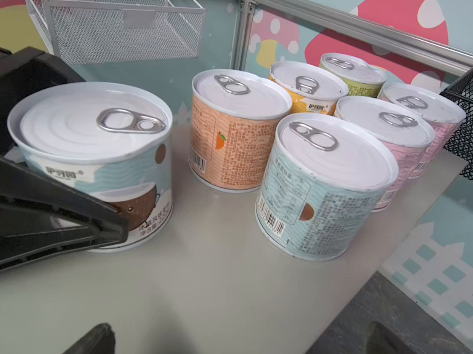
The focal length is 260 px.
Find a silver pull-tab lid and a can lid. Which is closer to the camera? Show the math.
Silver pull-tab lid: pixel (304, 130), depth ≈ 16.8 cm
Can lid: pixel (393, 123), depth ≈ 20.0 cm
Comparison: 16.8 < 20.0
Closer: silver pull-tab lid
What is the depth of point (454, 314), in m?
0.566
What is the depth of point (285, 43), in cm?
66.0
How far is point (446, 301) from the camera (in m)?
0.570
